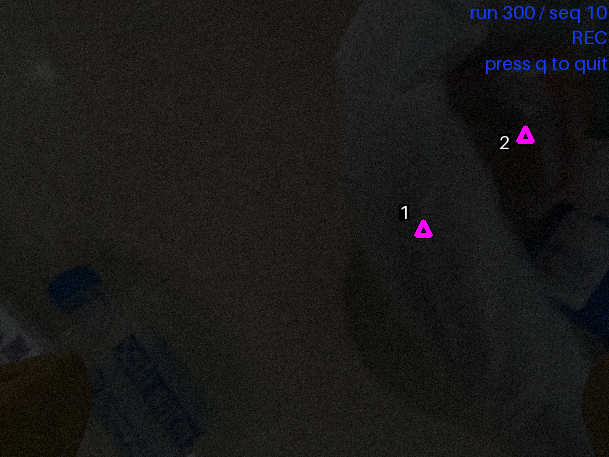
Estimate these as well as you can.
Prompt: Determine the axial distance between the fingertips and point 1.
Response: 0.044 metres.

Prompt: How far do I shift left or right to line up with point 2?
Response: Right by 0.067 metres.

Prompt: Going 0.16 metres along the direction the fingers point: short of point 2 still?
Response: Nope.

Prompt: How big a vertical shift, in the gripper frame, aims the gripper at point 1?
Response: Up by 0.007 metres.

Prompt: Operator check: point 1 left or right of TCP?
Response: Right.

